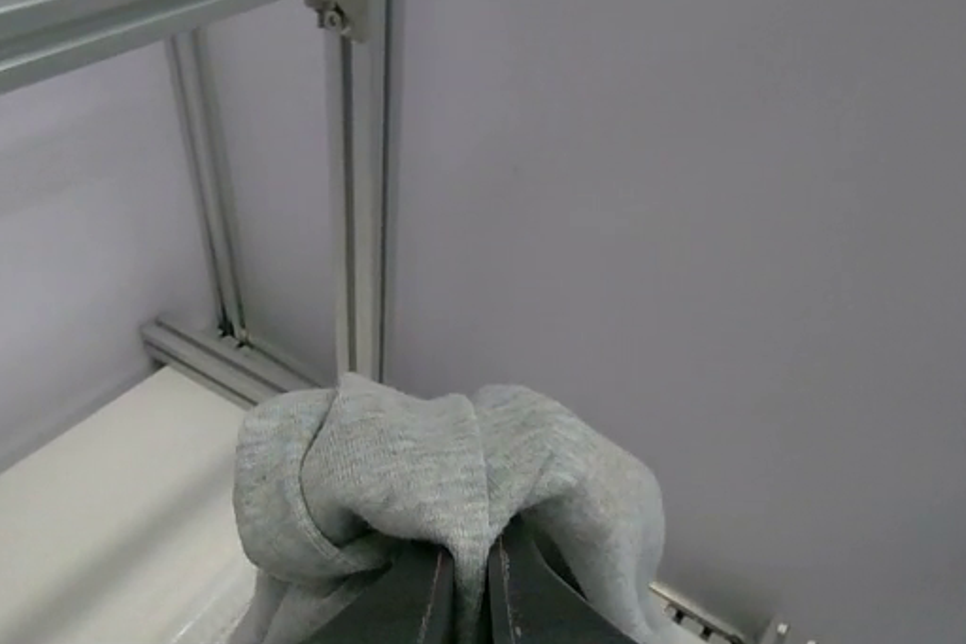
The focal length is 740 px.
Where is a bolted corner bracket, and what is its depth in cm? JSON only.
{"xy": [338, 2], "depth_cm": 44.6}
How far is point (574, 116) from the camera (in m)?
0.54
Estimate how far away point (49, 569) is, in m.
0.68
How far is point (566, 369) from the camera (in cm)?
69.1
